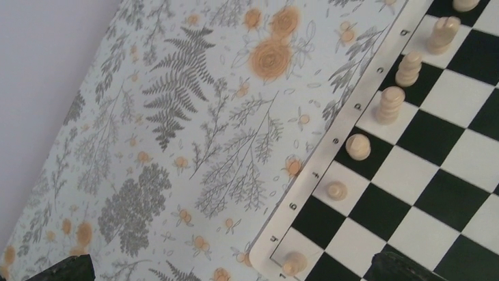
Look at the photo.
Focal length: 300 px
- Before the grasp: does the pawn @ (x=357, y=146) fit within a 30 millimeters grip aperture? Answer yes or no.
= Yes.
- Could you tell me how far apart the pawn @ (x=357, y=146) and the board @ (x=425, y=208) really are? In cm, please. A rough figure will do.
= 9
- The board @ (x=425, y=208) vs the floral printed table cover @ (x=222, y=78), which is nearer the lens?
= board
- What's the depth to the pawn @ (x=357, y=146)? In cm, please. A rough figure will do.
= 22
